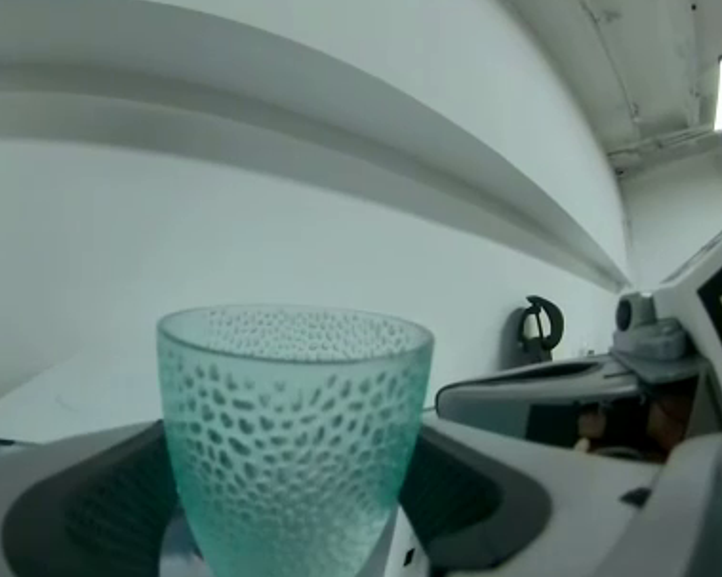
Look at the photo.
[request] How far off is point <435, 294> from whoever took this picture? (in mm)
[reply] 724
[request] From this vantage point, how far off is point <273, 324>? (in mm)
[reply] 98
[request] Along the viewing direction, how far away is point <75, 280>? (in mm)
[reply] 266
[request] I need to know which is nearer the camera, point <423, 233> or point <136, 307>.
[reply] point <136, 307>
[request] Could you estimate how far point <258, 210> is from the camera? (in mm)
[reply] 447
[request] distance camera point <132, 159>
(in mm)
[reply] 318
